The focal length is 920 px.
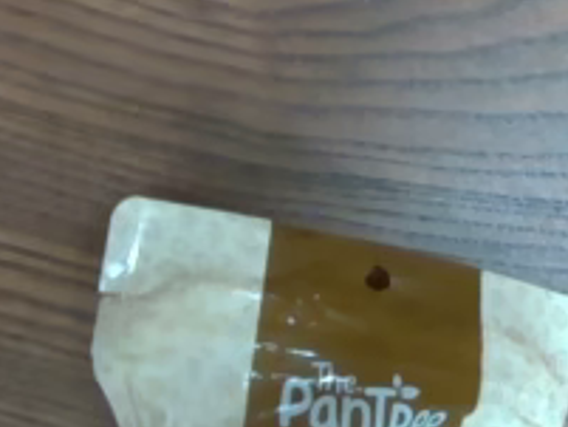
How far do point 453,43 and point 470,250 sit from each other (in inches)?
2.66

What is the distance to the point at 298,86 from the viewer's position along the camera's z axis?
30.2cm

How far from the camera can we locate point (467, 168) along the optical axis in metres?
0.297

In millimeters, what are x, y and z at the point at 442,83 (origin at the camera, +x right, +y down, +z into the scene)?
(52, -42, 298)

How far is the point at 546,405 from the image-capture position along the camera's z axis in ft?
0.931

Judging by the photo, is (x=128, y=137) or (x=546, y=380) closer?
(x=546, y=380)

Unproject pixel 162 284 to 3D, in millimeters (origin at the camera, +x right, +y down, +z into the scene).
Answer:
(-32, 19, 255)

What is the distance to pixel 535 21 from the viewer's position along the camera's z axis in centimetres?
29.6

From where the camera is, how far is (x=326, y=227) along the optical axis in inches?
11.84

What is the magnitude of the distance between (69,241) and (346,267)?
0.317ft

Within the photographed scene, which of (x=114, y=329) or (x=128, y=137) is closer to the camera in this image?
(x=114, y=329)

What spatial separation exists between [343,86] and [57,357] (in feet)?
0.418

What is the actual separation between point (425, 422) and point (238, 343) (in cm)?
5.8

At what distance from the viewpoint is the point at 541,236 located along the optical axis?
0.295 m

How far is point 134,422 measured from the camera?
0.839ft

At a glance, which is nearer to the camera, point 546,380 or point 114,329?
point 114,329

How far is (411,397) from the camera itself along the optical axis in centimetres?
25.4

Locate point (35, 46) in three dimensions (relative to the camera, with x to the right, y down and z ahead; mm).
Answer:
(-78, -53, 309)

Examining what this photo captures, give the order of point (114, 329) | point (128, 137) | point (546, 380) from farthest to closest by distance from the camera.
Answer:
point (128, 137)
point (546, 380)
point (114, 329)

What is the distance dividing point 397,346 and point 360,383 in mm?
16

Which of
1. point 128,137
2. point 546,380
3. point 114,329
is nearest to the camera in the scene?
point 114,329

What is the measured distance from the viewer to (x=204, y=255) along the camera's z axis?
257mm

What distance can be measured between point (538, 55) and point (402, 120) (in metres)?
0.050
